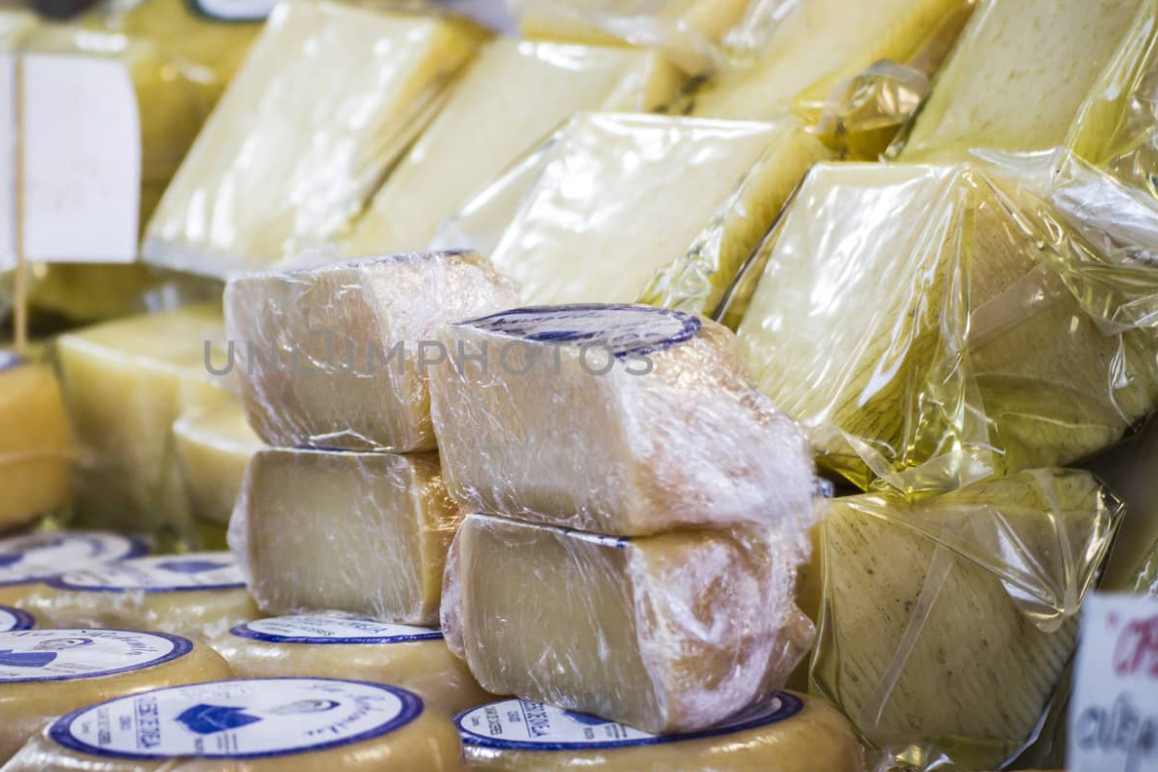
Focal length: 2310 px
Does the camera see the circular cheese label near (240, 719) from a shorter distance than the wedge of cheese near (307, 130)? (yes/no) yes
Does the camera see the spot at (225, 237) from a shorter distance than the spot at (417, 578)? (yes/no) no
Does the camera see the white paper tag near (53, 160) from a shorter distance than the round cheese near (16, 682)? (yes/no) no
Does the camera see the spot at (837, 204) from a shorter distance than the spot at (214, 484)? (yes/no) yes
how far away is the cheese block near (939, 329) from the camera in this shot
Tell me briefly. Approximately 26.7 inches.
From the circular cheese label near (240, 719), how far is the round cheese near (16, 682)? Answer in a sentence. The distance is about 2.9 inches.
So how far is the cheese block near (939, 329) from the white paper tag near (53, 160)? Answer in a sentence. I get 16.2 inches.
